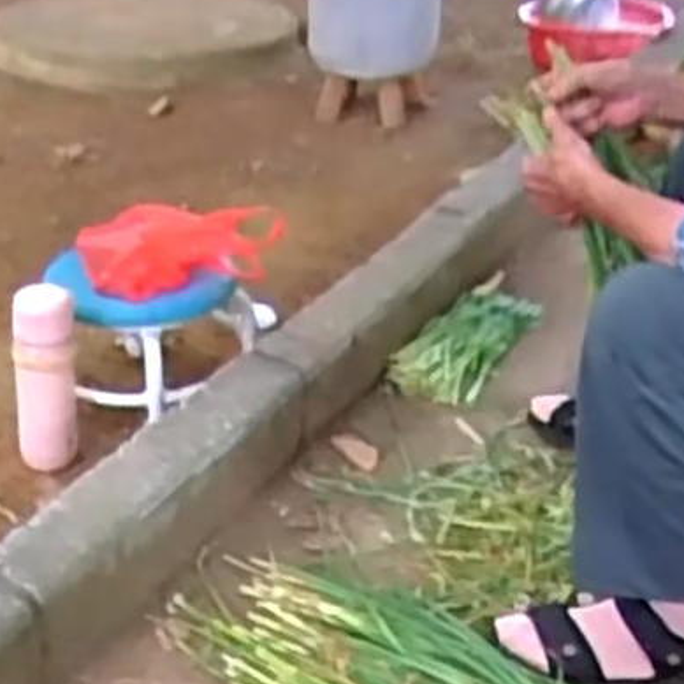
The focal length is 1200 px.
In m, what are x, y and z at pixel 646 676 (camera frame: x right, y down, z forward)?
(0.297, 0.330, 1.213)

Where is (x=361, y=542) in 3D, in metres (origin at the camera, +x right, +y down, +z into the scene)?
(0.022, 0.240, 1.439)

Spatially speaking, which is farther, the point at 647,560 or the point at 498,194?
the point at 498,194

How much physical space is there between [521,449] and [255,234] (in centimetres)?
46.4

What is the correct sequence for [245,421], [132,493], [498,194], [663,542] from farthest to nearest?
[498,194] → [245,421] → [132,493] → [663,542]

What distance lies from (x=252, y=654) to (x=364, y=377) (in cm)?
59.7

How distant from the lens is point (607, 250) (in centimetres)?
125.3

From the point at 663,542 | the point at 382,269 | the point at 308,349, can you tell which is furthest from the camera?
the point at 382,269

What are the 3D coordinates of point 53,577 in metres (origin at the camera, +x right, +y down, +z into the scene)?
(-0.282, 0.231, 1.144)

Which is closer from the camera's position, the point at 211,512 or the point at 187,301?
the point at 211,512

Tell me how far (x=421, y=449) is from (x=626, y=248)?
1.654 feet

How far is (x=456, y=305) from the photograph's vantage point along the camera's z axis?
2004 millimetres

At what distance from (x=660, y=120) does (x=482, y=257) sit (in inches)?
30.29

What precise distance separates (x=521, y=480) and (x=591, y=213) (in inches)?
18.71

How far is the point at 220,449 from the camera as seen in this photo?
1.431m

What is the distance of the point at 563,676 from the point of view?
3.960ft

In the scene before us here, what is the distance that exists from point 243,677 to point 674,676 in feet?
1.393

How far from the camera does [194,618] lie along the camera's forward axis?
4.270 feet

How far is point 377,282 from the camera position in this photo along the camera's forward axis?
1.843m

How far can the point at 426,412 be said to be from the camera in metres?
1.773

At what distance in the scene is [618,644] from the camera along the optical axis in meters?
1.222

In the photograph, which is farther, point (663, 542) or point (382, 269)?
point (382, 269)

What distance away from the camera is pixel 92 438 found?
1684mm
